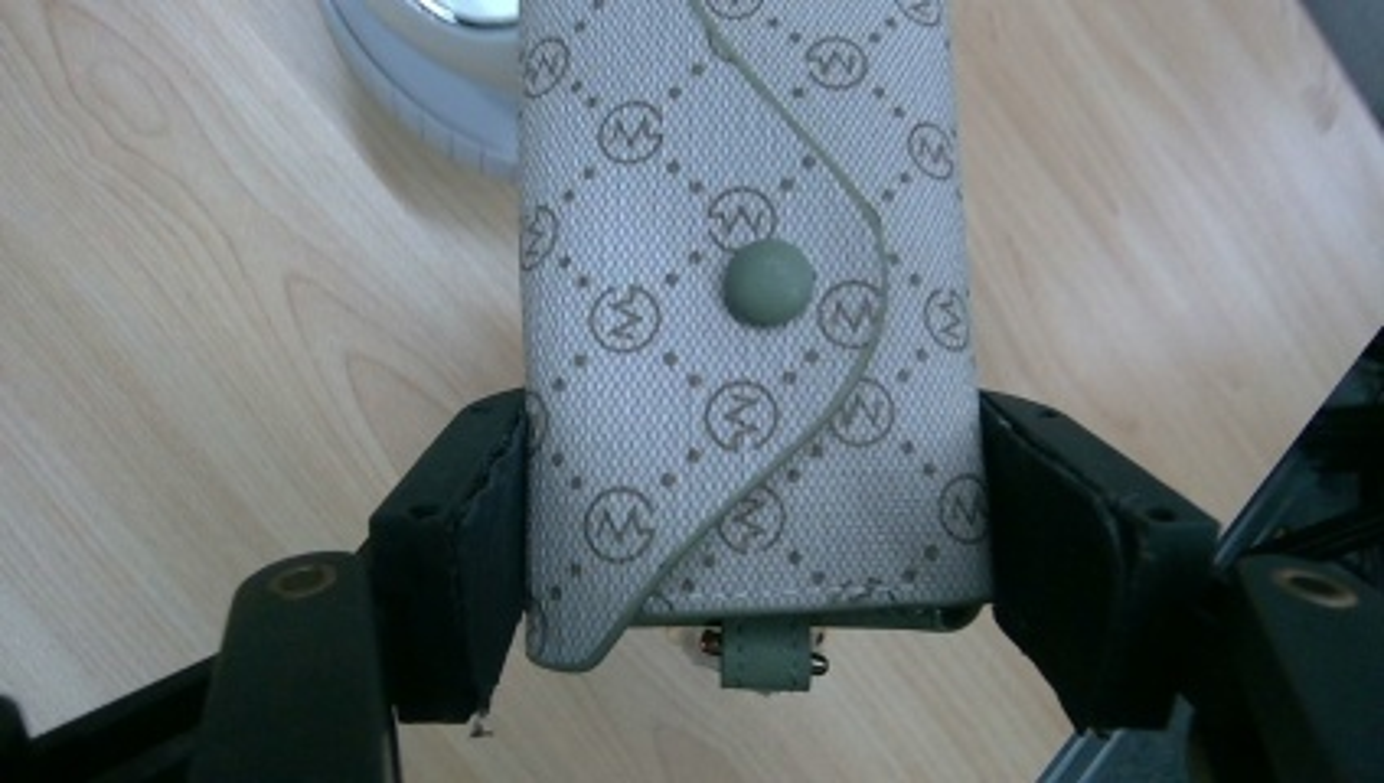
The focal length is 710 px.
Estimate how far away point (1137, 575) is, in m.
0.07
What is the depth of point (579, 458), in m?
0.08
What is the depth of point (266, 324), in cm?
20.3
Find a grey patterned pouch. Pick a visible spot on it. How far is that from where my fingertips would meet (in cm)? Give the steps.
Where the fingertips would meet: at (747, 432), depth ≈ 11.2 cm
Grey patterned pouch: at (755, 484), depth ≈ 8.4 cm
Ahead = object depth - fingertip depth = 8.4 - 11.2 = -2.8 cm
Right of the fingertips ≈ -0.1 cm
Down from the fingertips ≈ 0.4 cm
Distance = sqrt(ahead^2 + right^2 + down^2) = sqrt((-2.8)^2 + (-0.1)^2 + 0.4^2) = 2.8 cm
